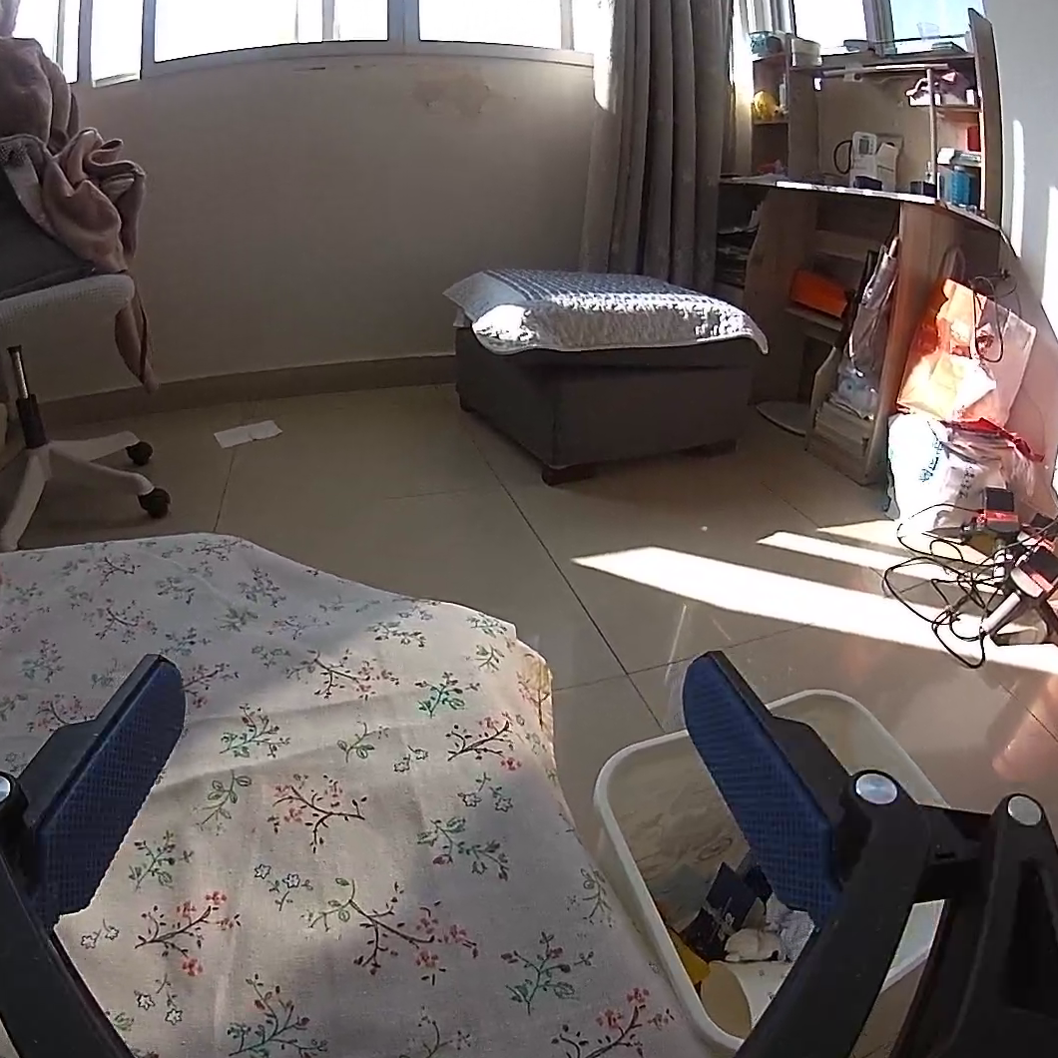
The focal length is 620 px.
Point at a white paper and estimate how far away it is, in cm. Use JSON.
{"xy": [249, 435], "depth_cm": 155.4}
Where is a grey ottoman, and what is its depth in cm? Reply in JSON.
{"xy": [603, 378], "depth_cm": 117.7}
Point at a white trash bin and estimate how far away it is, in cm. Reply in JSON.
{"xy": [648, 783], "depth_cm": 35.3}
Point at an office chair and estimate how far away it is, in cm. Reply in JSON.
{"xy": [39, 318], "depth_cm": 85.9}
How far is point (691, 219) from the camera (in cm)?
159.2
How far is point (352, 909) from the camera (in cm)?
25.1
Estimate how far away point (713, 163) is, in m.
1.52
